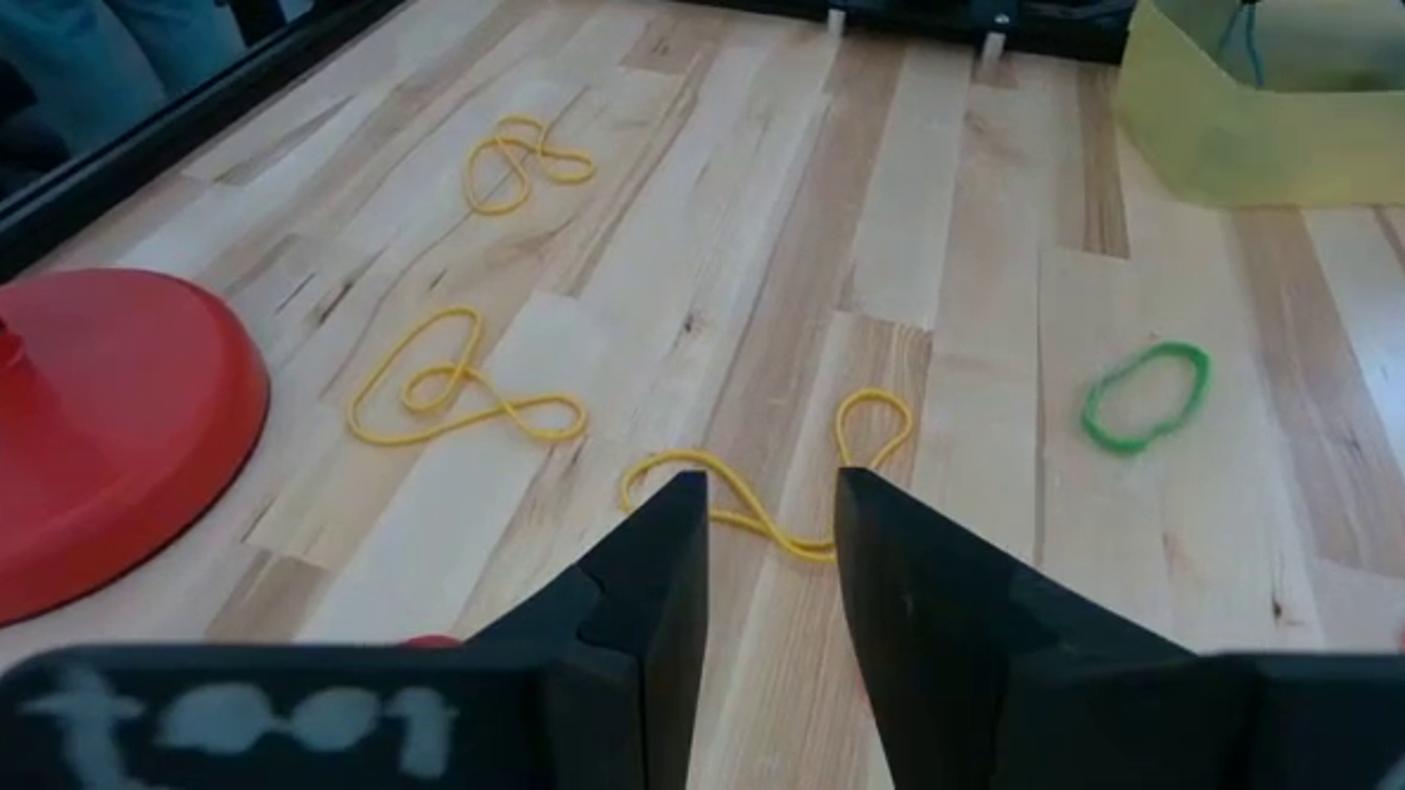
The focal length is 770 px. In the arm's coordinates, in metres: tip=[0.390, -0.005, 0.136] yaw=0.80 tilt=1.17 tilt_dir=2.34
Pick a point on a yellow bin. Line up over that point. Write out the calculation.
Yellow bin: at (1334, 136)
Spot straight below the gripper: below the picture
Offset right in the picture ~ 0.305 m
Offset up in the picture ~ 0.288 m
Picture right, in the arm's axes = (cos(yaw), sin(yaw)) = (cos(0.80), sin(0.80)) = (0.697, 0.717)
Picture up, in the arm's axes = (-sin(yaw), cos(yaw)) = (-0.717, 0.697)
Move = offset right * picture right + offset up * picture up = 0.305 * (0.697, 0.717) + 0.288 * (-0.717, 0.697) = (0.006, 0.419) m
Target = tip + move = (0.390, -0.005) + (0.006, 0.419) = (0.396, 0.414) m
Distance to move = sqrt(0.006**2 + 0.419**2) = 0.419 m
Already lined up (within 0.02 m)? 0.419 >= 0.02, so no
